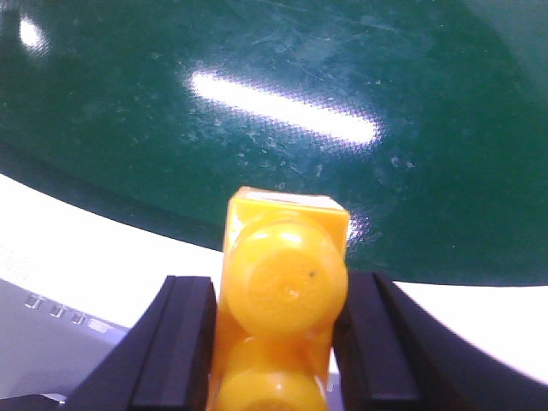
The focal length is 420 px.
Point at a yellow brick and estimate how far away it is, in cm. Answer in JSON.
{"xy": [284, 274], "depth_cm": 9.1}
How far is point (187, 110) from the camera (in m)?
0.370
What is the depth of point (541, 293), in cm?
32.1
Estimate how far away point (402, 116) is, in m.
0.385
